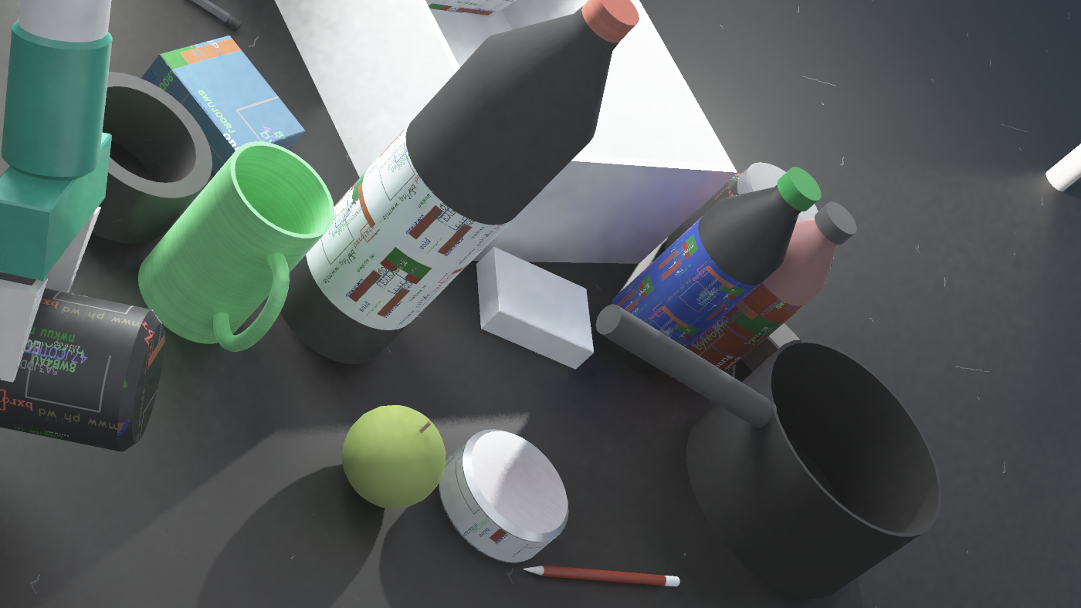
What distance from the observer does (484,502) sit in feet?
4.242

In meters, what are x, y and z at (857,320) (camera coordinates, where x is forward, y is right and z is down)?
(1.795, 0.278, 0.015)

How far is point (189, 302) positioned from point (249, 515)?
0.136 meters

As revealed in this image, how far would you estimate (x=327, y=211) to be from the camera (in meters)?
1.244

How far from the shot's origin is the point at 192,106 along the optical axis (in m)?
1.365

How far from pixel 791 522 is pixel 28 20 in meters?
0.695

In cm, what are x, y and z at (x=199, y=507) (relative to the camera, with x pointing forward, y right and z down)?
(118.8, -19.8, 11.8)

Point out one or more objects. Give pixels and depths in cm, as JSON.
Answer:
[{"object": "box", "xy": [225, 97], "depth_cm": 138.2}]

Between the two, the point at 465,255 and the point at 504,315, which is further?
the point at 504,315

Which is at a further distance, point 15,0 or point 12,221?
point 15,0

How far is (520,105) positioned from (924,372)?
28.86 inches

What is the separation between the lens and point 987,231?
2.066 metres

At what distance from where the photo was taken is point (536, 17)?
1.699 metres

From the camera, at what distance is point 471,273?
148.5 centimetres

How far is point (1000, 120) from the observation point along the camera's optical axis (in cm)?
225.3

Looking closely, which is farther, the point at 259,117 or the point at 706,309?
the point at 706,309

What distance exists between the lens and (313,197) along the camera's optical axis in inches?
49.46

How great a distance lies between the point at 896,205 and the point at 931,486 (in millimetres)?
502
